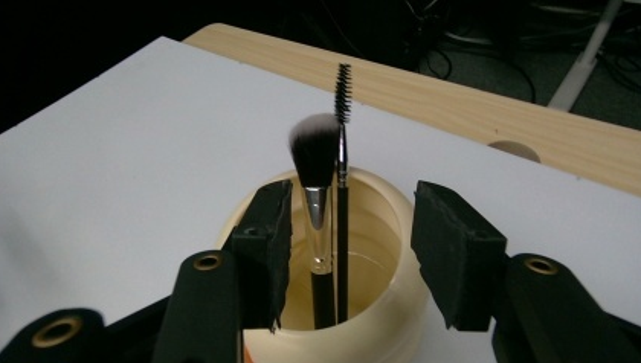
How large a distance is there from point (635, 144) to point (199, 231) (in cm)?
38.3

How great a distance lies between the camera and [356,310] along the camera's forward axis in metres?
0.218

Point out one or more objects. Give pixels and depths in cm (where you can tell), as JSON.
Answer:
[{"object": "cream pot", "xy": [379, 228], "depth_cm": 19.1}, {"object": "spoolie wand", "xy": [342, 136]}, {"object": "fluffy brush", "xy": [315, 154], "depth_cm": 14.9}]

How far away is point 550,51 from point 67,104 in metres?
1.685

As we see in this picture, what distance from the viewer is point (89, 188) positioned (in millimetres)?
347

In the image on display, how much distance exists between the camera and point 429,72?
1467 mm

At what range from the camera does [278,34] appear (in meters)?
1.373

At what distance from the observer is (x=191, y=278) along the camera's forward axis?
2.51 inches

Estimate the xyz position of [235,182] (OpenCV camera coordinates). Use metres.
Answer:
(-0.080, 0.001, 0.312)

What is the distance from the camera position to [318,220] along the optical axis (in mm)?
159

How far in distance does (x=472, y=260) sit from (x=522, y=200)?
21.2 centimetres

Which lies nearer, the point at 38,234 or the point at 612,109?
the point at 38,234

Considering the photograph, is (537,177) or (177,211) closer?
(537,177)

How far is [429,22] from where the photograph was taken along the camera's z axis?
56.67 inches

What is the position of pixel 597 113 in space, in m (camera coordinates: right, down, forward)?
(0.966, -0.237, 1.148)

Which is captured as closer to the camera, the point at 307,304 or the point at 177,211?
the point at 307,304

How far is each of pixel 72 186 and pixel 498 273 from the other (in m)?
0.416

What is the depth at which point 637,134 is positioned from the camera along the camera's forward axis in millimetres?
290
